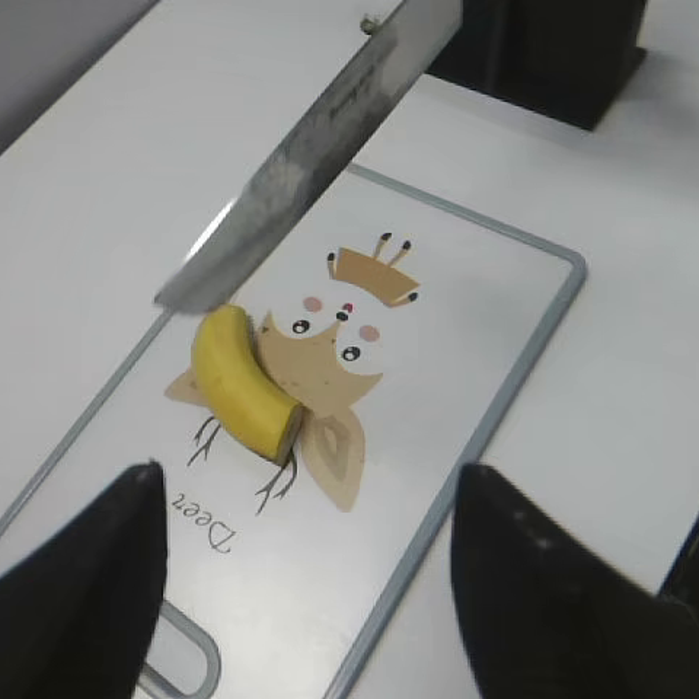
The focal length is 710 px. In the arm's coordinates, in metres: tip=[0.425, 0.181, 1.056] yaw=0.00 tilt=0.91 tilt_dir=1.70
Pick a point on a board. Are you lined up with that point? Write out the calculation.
Board: at (465, 364)
Going straight down, the gripper lands at: (387, 680)
Gap right in the picture ~ 0.054 m
Gap up in the picture ~ 0.159 m
Picture right, in the arm's axes = (cos(yaw), sin(yaw)) = (cos(0.00), sin(0.00)) = (1.000, 0.000)
Picture up, in the arm's axes = (-sin(yaw), cos(yaw)) = (0.000, 1.000)
Move = gap right * picture right + gap up * picture up = 0.054 * (1.000, 0.000) + 0.159 * (0.000, 1.000) = (0.054, 0.159) m
Target = tip + move = (0.425, 0.181) + (0.054, 0.159) = (0.479, 0.340) m
Distance to move = sqrt(0.054**2 + 0.159**2) = 0.168 m
Lined up (within 0.02 m)? 0.168 >= 0.02, so no
